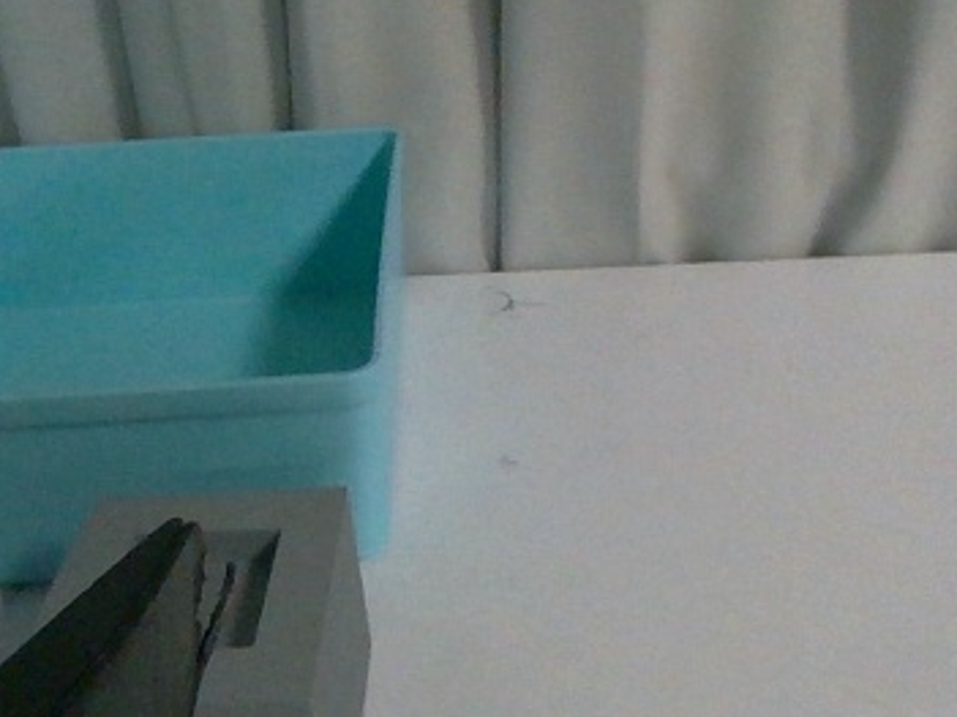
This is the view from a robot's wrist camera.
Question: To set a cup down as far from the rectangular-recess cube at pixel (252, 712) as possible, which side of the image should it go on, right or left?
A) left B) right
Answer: B

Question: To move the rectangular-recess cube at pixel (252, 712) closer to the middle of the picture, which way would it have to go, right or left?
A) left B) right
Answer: B

